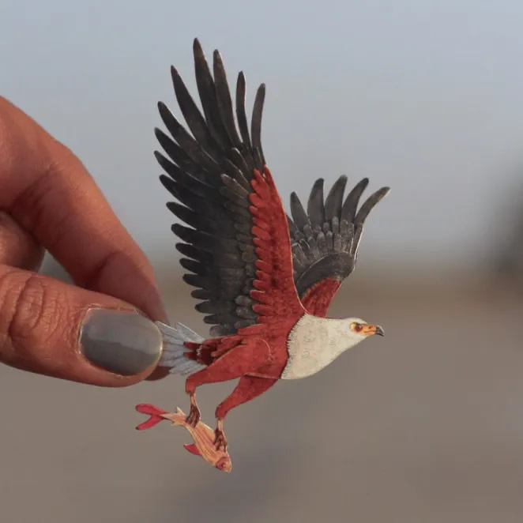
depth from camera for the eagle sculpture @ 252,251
approx. 5.0 in

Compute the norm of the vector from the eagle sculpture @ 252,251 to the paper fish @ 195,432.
approx. 1.4 in

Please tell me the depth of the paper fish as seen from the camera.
approx. 5.5 in

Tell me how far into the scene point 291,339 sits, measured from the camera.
approx. 5.2 in

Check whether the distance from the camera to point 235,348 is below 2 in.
no

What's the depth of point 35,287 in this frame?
approx. 5.4 in

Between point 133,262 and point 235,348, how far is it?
approx. 2.3 in

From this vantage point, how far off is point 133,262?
approx. 7.2 in

